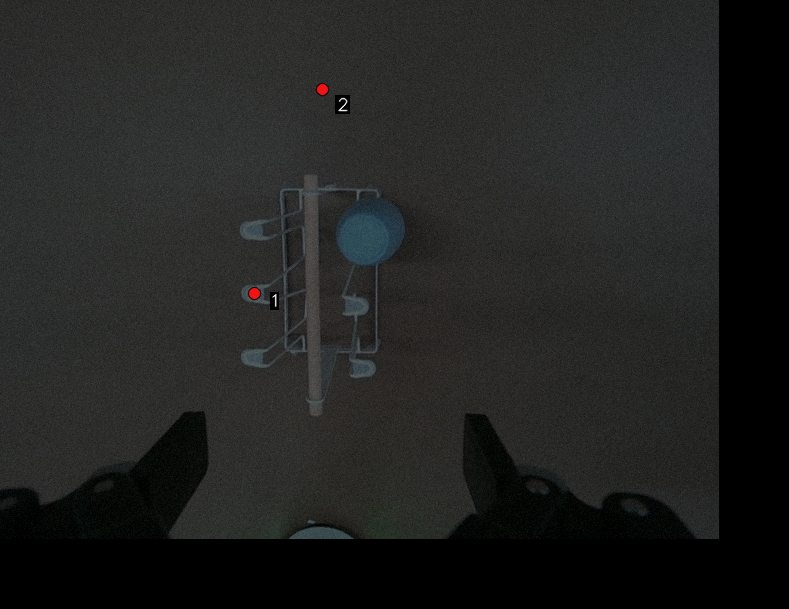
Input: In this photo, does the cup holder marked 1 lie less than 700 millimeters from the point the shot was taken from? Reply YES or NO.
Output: YES
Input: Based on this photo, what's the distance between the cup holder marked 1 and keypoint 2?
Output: 284 millimeters
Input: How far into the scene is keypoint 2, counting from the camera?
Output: 564 millimeters
